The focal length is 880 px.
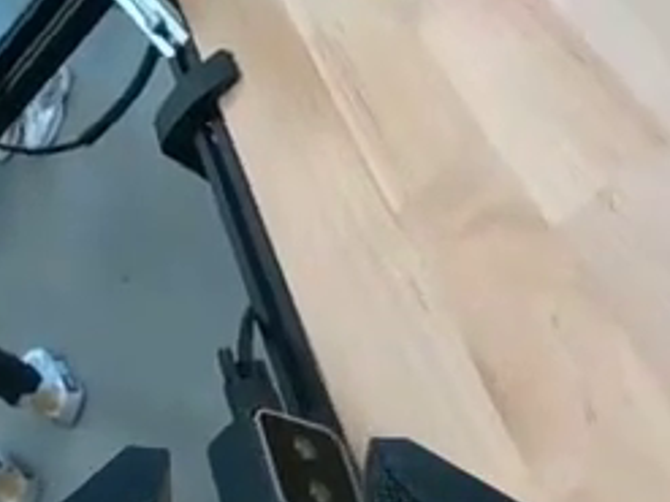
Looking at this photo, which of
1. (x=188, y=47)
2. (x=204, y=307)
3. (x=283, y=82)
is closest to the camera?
(x=283, y=82)

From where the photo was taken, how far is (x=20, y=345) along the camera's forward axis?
203.9 cm

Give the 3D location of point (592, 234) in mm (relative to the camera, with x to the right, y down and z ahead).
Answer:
(82, -5, 301)

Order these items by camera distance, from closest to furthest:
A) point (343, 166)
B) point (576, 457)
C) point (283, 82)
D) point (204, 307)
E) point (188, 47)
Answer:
1. point (576, 457)
2. point (343, 166)
3. point (283, 82)
4. point (188, 47)
5. point (204, 307)

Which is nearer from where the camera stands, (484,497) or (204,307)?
(484,497)

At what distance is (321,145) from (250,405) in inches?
5.58

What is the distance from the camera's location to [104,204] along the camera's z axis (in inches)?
80.75

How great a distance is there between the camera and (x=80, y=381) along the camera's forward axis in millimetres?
1820

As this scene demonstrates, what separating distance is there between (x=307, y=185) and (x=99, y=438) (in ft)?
4.736

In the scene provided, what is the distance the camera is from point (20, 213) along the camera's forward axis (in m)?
2.328

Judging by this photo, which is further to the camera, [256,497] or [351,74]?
[351,74]

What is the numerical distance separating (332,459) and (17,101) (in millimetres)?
445

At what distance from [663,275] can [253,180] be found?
0.203 meters

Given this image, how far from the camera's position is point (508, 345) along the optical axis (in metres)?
0.303

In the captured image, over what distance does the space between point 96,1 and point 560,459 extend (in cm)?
45.8

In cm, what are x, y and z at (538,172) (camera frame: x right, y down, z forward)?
(6.9, -2.7, 32.6)

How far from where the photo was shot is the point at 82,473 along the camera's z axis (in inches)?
66.39

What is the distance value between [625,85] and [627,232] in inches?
2.18

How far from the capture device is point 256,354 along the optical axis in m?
0.377

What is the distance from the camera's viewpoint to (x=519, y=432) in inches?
11.27

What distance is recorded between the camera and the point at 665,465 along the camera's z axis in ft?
0.840

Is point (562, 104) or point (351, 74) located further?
point (351, 74)

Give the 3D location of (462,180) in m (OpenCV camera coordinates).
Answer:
(0.046, -0.026, 0.345)
